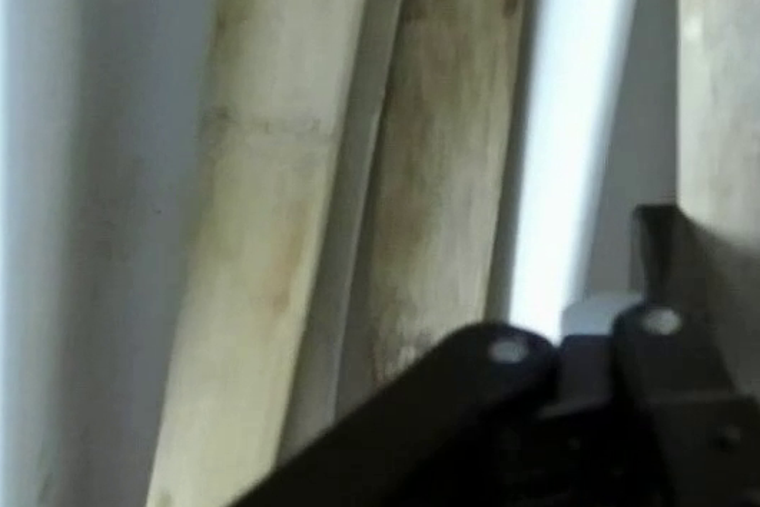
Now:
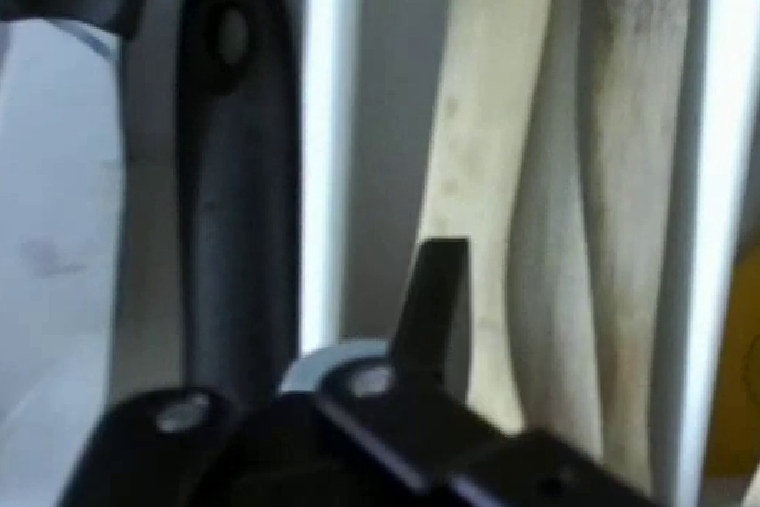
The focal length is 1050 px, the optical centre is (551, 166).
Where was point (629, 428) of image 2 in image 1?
out of view
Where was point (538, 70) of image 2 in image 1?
[283, 449]
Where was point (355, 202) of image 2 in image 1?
out of view
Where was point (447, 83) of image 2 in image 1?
[162, 471]
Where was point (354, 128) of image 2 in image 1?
out of view
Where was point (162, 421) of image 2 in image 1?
on the gripper
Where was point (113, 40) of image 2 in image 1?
out of view
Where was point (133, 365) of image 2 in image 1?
out of view
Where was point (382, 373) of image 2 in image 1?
on the gripper
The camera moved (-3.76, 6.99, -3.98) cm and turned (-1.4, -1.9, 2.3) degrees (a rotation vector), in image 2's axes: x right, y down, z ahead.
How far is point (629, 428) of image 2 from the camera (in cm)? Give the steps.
Match in image 1: out of view, so can't triangulate
Depth by eye ≈ 25.2 cm
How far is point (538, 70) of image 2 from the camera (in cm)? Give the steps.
Match in image 1: (283, 449)
Lens distortion: small
With the camera's turn undone = (283, 449) rotated by (1.4, 1.9, -2.3) degrees = (332, 429)
Disparity in y = 429 − 70 = 359 px
Pixels from centre = 429 − 166 = 263 px
Depth = (focal length × move down − pixels from centre × move ahead) ÷ disparity = (1050 × 6.99 − 263 × (-3.98)) ÷ 359 = (7339.5 − (-1046.74)) ÷ 359 = 8386.24 ÷ 359 = 23.4 cm
